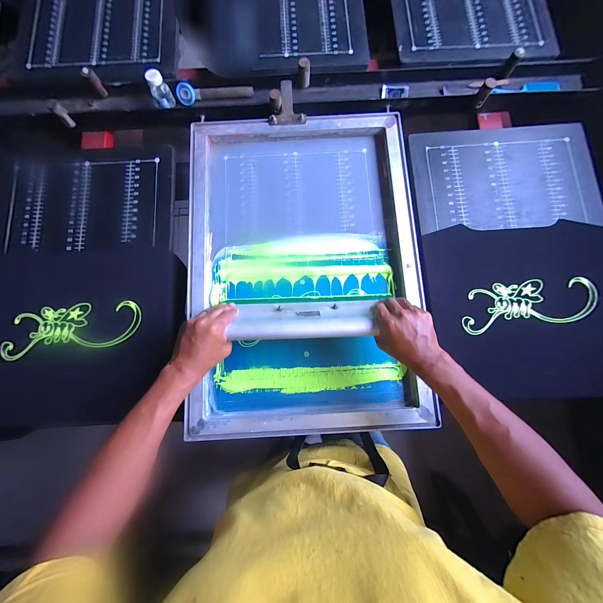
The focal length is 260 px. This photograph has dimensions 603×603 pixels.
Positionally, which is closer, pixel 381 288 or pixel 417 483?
pixel 381 288

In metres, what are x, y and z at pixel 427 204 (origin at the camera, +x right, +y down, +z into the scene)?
(0.279, -0.214, 0.570)

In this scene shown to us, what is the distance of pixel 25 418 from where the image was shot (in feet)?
1.655

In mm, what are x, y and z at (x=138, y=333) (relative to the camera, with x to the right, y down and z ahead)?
(-331, 65, 524)

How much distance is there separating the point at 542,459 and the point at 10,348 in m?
0.887

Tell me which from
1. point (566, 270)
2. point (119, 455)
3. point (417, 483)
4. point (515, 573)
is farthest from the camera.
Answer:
point (417, 483)

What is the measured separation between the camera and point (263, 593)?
196 mm

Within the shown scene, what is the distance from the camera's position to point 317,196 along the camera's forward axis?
0.568m

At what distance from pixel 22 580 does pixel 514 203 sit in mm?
917

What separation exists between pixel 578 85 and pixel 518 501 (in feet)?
2.891

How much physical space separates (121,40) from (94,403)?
0.850 meters

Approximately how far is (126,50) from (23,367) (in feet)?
2.503

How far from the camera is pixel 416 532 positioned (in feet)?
0.791

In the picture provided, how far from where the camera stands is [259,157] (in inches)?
23.04

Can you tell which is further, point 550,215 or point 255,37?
point 255,37

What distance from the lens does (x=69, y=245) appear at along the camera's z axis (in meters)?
0.548

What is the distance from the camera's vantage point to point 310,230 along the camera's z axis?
0.558m

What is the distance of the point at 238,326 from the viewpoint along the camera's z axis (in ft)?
1.409

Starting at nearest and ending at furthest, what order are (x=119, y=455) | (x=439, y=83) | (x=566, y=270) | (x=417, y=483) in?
(x=119, y=455) → (x=566, y=270) → (x=439, y=83) → (x=417, y=483)

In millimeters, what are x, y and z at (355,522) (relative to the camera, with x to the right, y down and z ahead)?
(54, 220, 257)

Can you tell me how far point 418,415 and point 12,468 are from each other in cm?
193.9

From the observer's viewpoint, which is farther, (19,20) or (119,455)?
(19,20)

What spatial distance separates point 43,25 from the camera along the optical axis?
630mm
